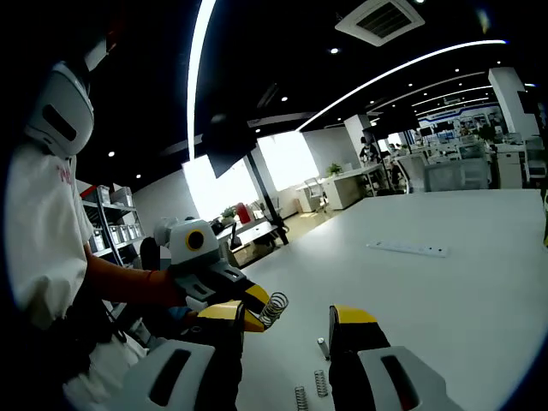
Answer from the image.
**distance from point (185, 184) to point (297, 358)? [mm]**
4488 mm.

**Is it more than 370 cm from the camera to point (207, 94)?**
No.

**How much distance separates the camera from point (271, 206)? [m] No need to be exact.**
1.12 m.

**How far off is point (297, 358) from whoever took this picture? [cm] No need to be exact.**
27 cm.

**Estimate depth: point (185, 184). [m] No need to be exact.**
3.91 m.

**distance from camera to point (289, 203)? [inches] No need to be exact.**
203 in.

